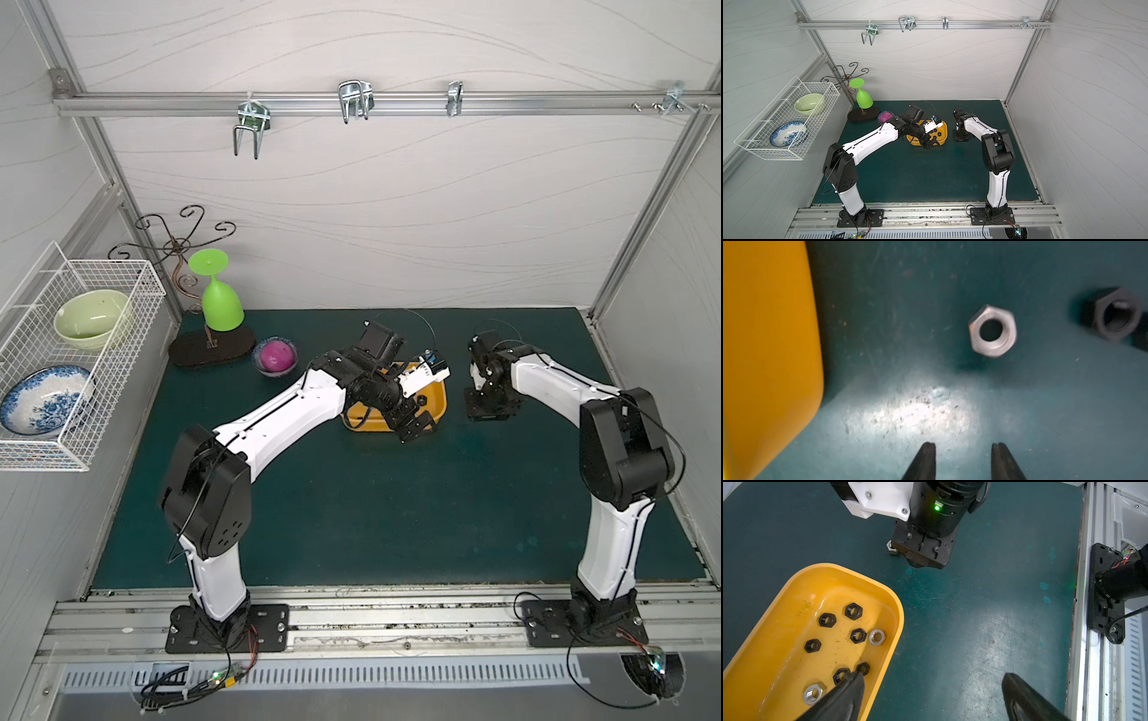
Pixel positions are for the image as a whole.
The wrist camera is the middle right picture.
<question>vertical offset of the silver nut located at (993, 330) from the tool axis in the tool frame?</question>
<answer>Up by 4.6 cm.</answer>
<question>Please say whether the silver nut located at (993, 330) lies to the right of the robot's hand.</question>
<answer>Yep.</answer>
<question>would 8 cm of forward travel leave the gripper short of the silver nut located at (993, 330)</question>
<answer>Nope.</answer>
